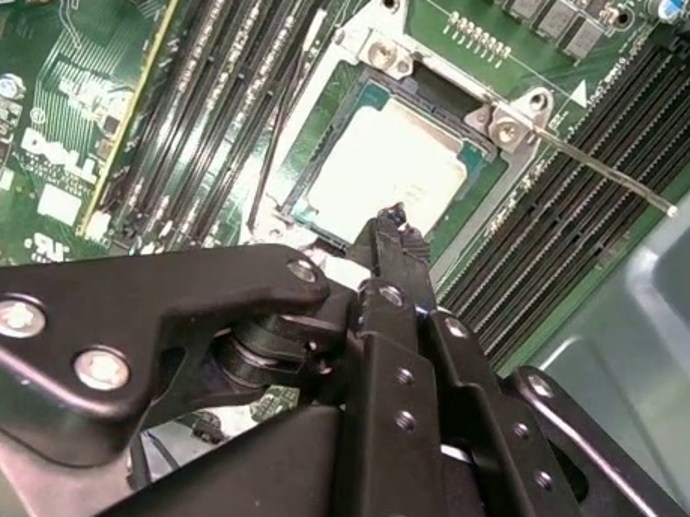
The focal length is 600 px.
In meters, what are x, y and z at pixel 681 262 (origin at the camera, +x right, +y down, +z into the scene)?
(0.113, 0.001, 0.199)

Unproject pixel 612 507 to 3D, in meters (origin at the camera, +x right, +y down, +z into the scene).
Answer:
(0.046, 0.043, 0.100)

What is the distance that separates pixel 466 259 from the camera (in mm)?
217

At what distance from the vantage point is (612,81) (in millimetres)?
188

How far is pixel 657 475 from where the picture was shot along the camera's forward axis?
6.33 inches

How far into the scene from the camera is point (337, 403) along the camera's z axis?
0.101 m

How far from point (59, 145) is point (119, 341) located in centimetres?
15.4

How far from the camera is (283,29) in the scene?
0.183 m

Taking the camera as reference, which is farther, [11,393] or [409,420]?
[409,420]

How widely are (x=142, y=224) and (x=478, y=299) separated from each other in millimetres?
124

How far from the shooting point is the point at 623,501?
0.324ft

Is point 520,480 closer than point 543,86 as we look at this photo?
Yes

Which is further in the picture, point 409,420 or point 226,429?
point 226,429

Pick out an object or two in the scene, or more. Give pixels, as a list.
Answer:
- thin wire lever (605, 173)

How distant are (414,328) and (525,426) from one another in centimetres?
3.0

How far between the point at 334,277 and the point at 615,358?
11.4 centimetres

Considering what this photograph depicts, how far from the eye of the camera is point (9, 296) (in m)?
0.071

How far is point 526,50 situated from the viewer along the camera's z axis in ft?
0.605
